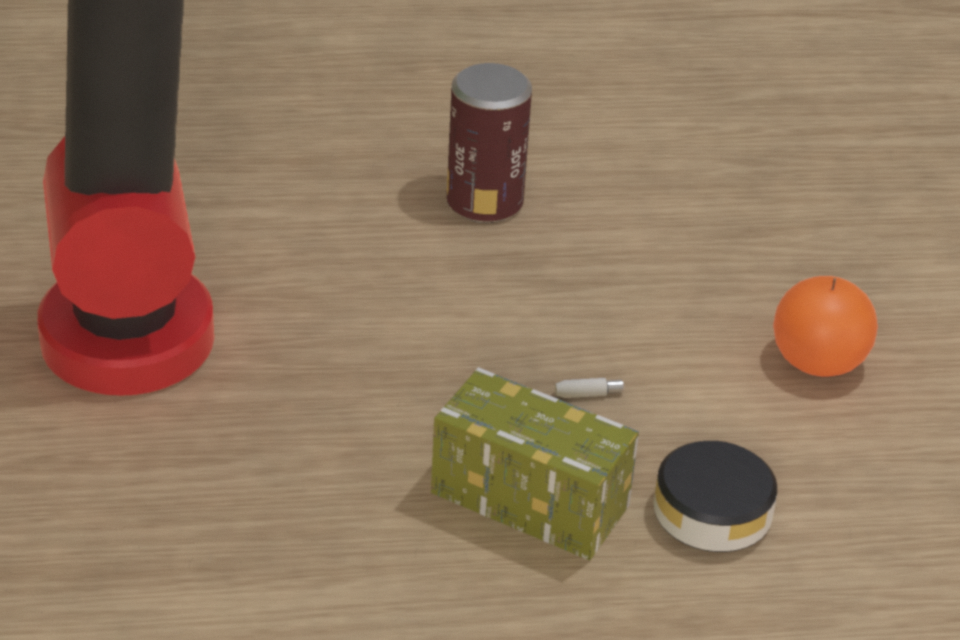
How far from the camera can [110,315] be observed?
1.444 m

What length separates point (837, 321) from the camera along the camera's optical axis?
1.493 m

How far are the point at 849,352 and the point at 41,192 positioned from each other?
68.6cm

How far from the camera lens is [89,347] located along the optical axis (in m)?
1.473

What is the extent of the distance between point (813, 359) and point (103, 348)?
1.750 ft

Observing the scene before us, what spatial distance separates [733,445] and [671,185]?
368 mm

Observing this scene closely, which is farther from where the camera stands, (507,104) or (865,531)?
(507,104)

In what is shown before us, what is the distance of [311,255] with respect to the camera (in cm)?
162.8

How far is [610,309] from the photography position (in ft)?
5.224

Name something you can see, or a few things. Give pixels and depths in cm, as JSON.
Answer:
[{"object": "box", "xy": [533, 462], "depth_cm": 135.0}, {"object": "plug", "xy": [588, 387], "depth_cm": 150.1}]

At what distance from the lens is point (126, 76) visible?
4.393ft

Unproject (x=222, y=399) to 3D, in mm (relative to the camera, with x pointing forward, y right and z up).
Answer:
(1488, -193, -60)

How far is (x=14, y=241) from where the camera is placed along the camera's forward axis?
1624 mm

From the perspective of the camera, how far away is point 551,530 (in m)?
1.379

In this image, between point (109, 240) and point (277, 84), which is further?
point (277, 84)

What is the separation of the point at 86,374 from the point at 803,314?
539mm

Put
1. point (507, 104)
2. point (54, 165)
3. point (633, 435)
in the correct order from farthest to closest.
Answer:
point (507, 104)
point (54, 165)
point (633, 435)

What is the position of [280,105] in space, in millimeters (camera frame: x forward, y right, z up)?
(1795, -180, 194)
